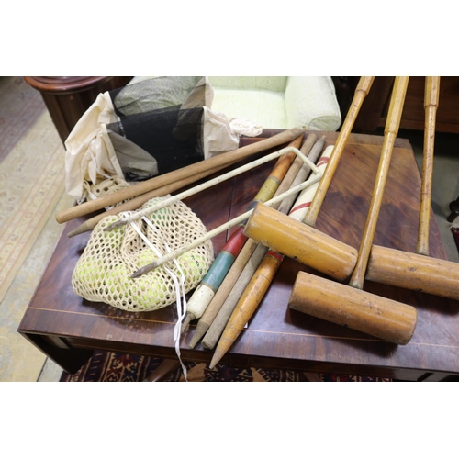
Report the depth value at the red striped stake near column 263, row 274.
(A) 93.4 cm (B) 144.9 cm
A
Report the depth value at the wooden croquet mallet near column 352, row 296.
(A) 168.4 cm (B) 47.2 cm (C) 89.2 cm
C
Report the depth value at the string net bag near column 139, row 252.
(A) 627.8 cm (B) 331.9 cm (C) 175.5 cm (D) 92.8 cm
D
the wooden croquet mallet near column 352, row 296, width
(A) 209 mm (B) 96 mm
A
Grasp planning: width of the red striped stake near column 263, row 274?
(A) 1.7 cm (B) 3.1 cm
B
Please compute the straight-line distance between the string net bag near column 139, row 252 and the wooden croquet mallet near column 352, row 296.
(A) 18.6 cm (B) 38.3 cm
B
